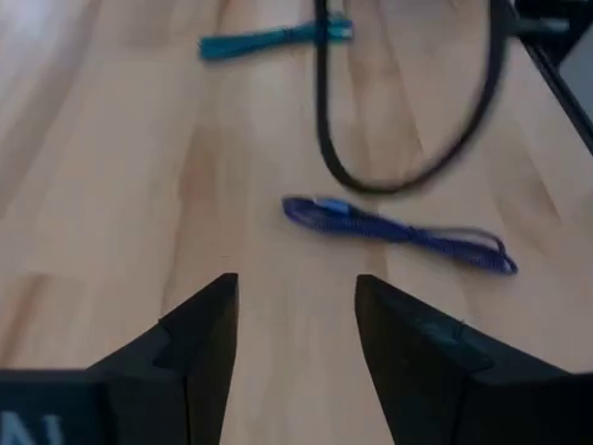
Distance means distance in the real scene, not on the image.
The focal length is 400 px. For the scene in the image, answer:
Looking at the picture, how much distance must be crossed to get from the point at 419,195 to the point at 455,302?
0.286 ft

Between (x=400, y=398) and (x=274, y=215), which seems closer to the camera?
(x=400, y=398)

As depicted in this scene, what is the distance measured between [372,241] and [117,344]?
6.84 inches

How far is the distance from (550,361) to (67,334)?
0.927ft

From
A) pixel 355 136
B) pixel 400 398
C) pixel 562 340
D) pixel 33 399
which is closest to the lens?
pixel 33 399

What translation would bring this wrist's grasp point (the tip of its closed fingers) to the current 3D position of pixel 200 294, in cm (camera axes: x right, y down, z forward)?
(-2.3, -0.4, -2.1)

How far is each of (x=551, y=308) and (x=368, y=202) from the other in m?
0.136

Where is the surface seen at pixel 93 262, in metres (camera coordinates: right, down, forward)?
(-0.128, 0.025, 0.241)

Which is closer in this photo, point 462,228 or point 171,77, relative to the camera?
point 462,228

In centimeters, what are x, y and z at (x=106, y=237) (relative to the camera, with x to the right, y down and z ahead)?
(-12.4, 1.0, 25.2)

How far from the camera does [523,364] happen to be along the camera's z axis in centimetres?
6.4

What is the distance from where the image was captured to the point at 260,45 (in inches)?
15.62

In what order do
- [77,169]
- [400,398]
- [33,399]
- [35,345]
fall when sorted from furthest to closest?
[77,169], [35,345], [400,398], [33,399]

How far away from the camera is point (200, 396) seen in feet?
0.217

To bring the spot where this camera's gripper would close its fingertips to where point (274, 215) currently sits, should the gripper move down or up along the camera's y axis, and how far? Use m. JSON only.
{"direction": "up", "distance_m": 0.025}

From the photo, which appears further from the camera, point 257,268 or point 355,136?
point 355,136

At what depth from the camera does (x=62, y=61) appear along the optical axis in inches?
13.90

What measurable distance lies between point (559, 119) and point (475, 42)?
0.132 m

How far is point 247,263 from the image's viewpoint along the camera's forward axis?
0.841 ft

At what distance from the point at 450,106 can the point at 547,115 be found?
0.095 m

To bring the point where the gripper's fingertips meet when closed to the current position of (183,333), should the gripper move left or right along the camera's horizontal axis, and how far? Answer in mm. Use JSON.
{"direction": "left", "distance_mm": 22}

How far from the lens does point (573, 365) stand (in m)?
0.249

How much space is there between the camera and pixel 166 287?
0.783ft

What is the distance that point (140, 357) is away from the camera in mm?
60

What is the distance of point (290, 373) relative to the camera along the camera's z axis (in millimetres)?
221

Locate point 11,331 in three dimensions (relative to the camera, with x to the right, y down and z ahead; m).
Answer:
(-0.159, 0.061, 0.210)

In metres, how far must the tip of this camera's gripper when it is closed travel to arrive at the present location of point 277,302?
0.138
